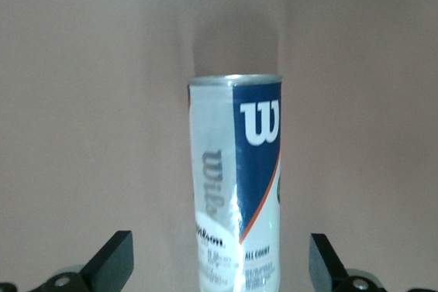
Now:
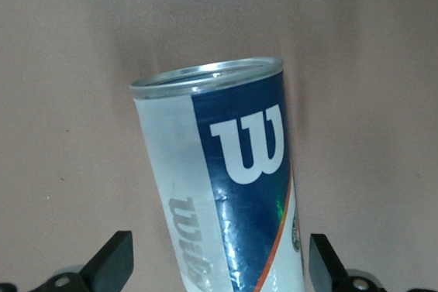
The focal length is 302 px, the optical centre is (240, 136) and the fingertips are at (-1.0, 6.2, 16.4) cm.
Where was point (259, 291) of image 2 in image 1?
[253, 222]
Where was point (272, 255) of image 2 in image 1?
[264, 199]
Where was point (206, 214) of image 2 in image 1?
[228, 163]
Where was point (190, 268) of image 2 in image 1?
[208, 204]
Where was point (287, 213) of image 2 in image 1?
[275, 172]
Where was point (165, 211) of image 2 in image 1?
[194, 163]
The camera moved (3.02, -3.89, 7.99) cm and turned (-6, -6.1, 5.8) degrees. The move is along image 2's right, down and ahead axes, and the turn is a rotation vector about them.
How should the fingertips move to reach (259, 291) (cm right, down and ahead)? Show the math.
Same point in image 1: (253, 222)
Lens distortion: small
Without the rotation = (253, 222) rotated by (6, 6.1, -5.8) degrees = (292, 186)
Parallax in y = 186 - 291 = -105 px
Pixels from centre = 186 - 136 = 50 px
Depth = (focal length * move down - pixels from centre * move ahead) / parallax = (302 * (-3.89) - 50 * 7.99) / (-105) = (-1174.78 - 399.5) / (-105) = -1574.28 / (-105) = 15.0 cm
Right of the camera = (x - centre x) * depth / focal length = (259 - 240) * 15.0 / 302 = 0.9 cm
Down from the camera = (y - centre y) * depth / focal length = (291 - 136) * 15.0 / 302 = 7.7 cm
From the fingertips = (right, down, depth) - fingertips = (0.9, 7.7, 15.0) - (-1.0, 6.2, 16.4) = (1.9, 1.5, -1.4) cm
Between the fingers? maybe
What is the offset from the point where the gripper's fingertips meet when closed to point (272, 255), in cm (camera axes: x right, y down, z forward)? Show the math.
Same point in image 1: (264, 199)
Lens distortion: small
Without the rotation = (264, 199) rotated by (6, 6.1, -5.8) degrees = (301, 163)
Parallax in y = 163 - 255 = -92 px
Pixels from centre = 163 - 136 = 27 px
Depth = (focal length * move down - pixels from centre * move ahead) / parallax = (302 * (-3.89) - 27 * 7.99) / (-92) = (-1174.78 - 215.73) / (-92) = -1390.51 / (-92) = 15.1 cm
Right of the camera = (x - centre x) * depth / focal length = (272 - 240) * 15.1 / 302 = 1.6 cm
Down from the camera = (y - centre y) * depth / focal length = (255 - 136) * 15.1 / 302 = 5.9 cm
From the fingertips = (right, down, depth) - fingertips = (1.6, 5.9, 15.1) - (-1.0, 6.2, 16.4) = (2.6, -0.3, -1.3) cm
Between the fingers? maybe
